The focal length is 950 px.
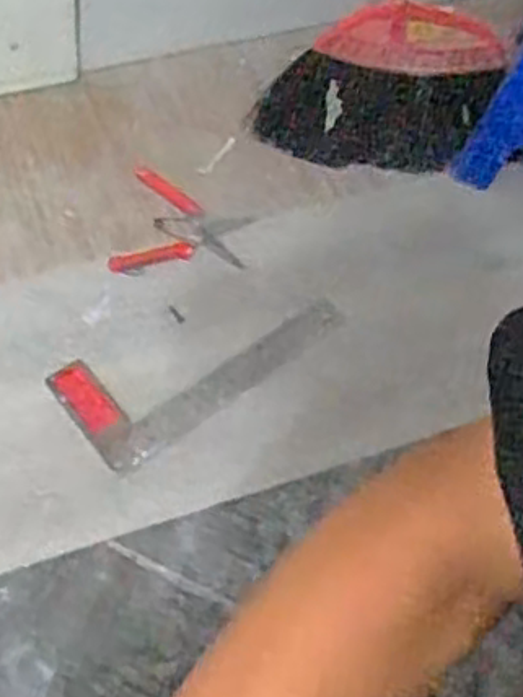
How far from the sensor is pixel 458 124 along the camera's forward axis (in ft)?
3.94

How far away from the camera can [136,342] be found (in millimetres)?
1036

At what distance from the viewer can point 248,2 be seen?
1.34m

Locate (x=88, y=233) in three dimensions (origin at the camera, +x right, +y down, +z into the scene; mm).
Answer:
(-201, -134, 1089)

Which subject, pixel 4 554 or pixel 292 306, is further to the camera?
pixel 292 306

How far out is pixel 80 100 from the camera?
120.8cm

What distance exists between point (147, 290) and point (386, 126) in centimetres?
38.8

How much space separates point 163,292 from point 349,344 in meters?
0.22

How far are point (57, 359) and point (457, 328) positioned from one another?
18.66 inches

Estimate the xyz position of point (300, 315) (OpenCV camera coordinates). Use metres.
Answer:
(0.044, -0.040, 1.110)

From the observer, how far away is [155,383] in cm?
101.7

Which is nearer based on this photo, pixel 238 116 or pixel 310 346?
pixel 310 346

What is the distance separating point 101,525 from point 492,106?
69.2 cm

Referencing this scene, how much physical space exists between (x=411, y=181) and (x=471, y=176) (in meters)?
0.09

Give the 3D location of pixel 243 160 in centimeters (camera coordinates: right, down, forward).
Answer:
(-2.2, -23.2, 115.5)

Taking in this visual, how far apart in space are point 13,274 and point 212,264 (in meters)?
0.23

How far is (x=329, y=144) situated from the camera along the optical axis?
1.23 m

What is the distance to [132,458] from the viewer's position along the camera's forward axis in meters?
0.97

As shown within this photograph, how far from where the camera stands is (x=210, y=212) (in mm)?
1127

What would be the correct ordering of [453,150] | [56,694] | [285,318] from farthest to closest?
[453,150], [285,318], [56,694]

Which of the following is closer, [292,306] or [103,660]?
[103,660]

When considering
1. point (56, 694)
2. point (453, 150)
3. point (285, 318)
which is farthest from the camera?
point (453, 150)

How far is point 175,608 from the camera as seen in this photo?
0.90m
